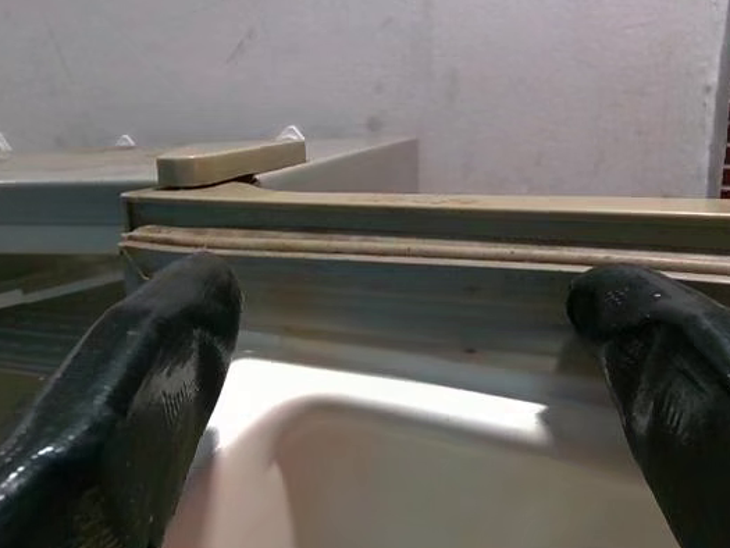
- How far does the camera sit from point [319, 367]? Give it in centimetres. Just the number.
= 13.8
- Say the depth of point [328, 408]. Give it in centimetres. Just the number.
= 12.9
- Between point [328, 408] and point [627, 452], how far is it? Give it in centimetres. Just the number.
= 6.2
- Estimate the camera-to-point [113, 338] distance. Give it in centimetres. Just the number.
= 6.7
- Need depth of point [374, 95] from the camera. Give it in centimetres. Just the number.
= 63.9
